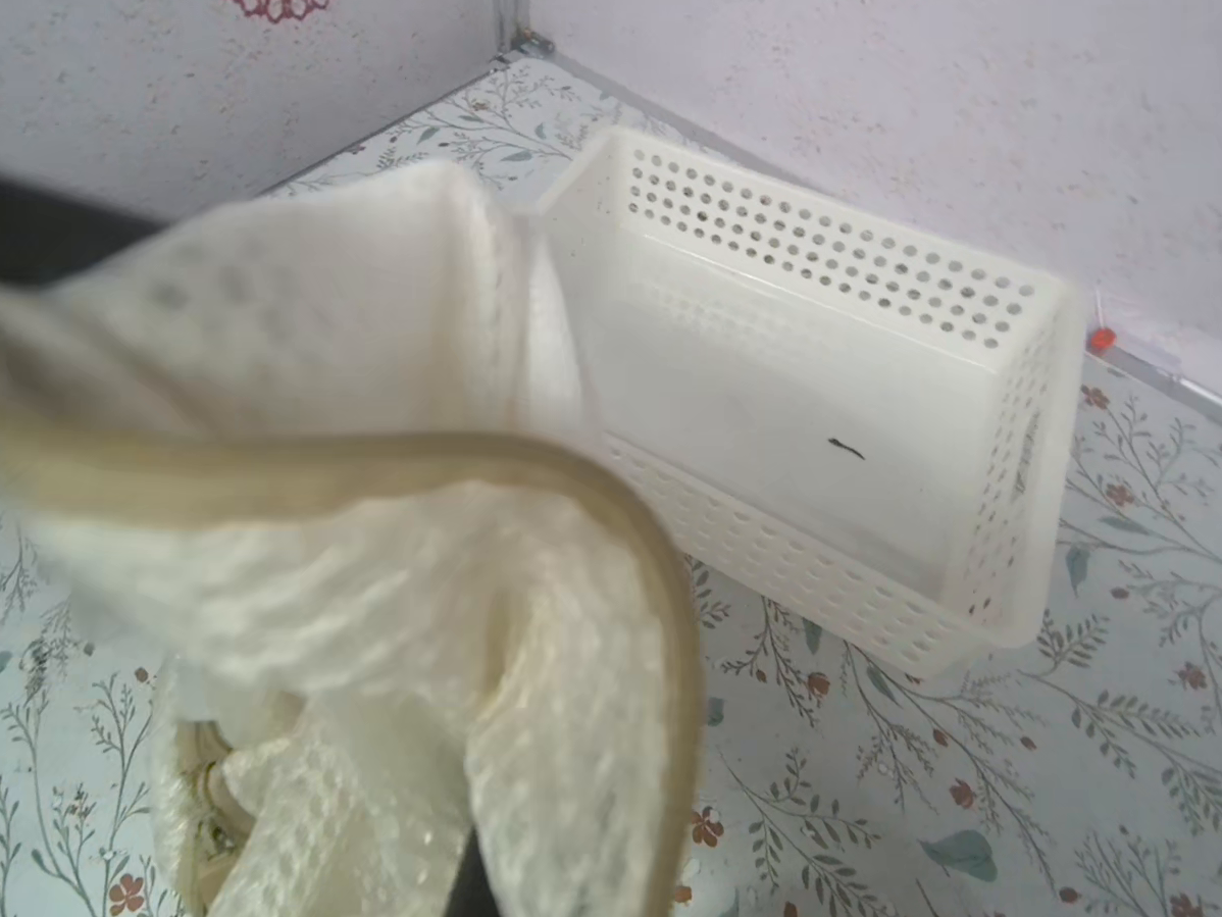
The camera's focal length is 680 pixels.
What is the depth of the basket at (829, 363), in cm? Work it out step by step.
Actual size ≈ 25.8 cm
Opposite edges: (733, 578), (860, 212)
Apparent size = √((860 − 733)² + (578 − 212)²) = 387 px
Distance from the camera = focal length × actual size / apparent size = 680 × 25.8 / 387 = 45.3 cm
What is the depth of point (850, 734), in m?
0.357
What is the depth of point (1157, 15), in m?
0.430
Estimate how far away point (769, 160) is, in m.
0.676
